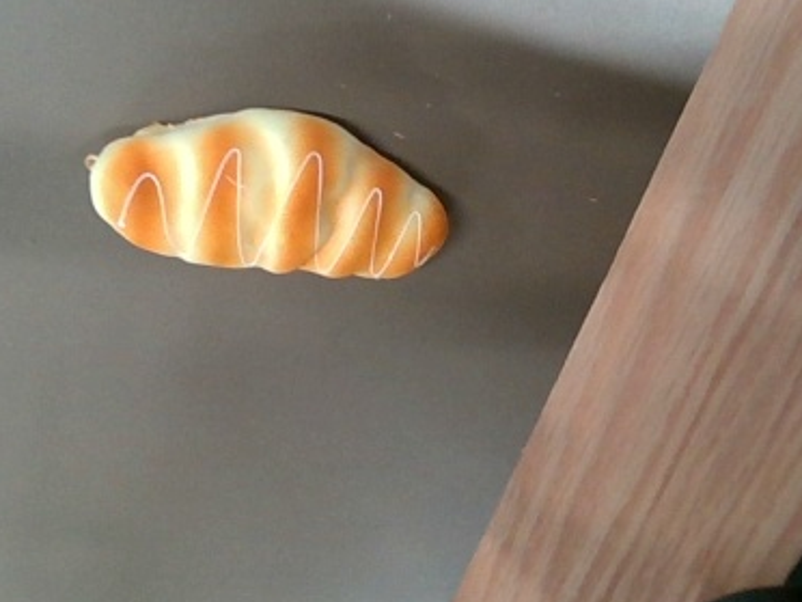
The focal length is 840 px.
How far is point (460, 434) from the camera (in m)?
0.43
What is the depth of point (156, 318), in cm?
34.9
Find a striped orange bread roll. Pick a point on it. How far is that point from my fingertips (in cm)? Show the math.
Where the fingertips would meet: at (388, 589), depth: about 16.3 cm
Striped orange bread roll: at (274, 190), depth: about 30.1 cm
Ahead = object depth - fingertip depth = 30.1 - 16.3 = 13.8 cm
Right of the fingertips: about -5.1 cm
Down from the fingertips: about -9.9 cm
Total distance = sqrt(ahead^2 + right^2 + down^2) = sqrt(13.8^2 + (-5.1)^2 + (-9.9)^2) = 17.7 cm
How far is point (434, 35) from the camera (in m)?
0.33
